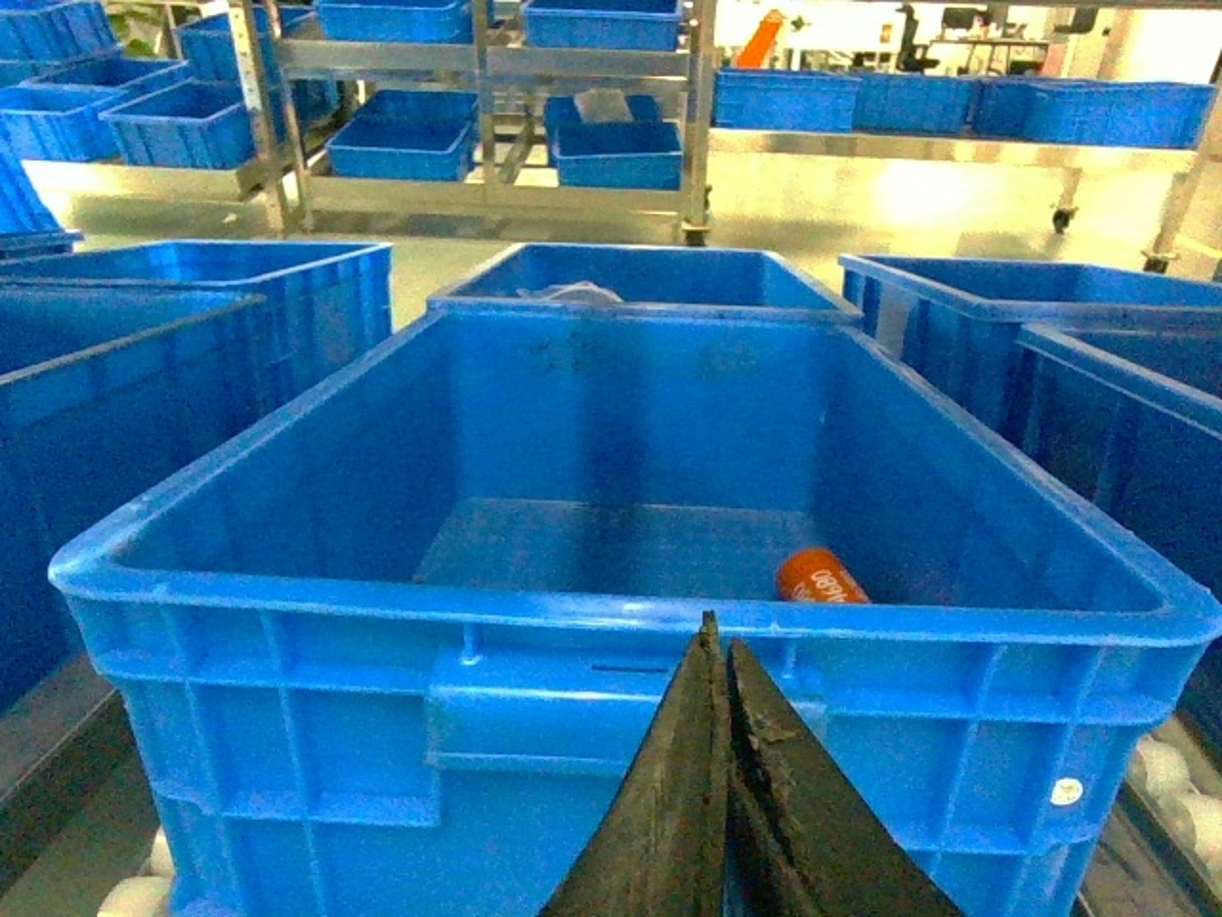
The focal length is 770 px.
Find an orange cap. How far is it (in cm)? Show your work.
Location: (823, 575)
Edge pixels: (778, 575), (848, 575)
Apparent size = 848 − 778 = 70 px
Actual size ≈ 4.3 cm
Depth = focal length × actual size / apparent size = 770 × 4.3 / 70 = 47.3 cm
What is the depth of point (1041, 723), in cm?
21.2
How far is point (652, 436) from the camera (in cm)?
61.0
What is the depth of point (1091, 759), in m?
0.22
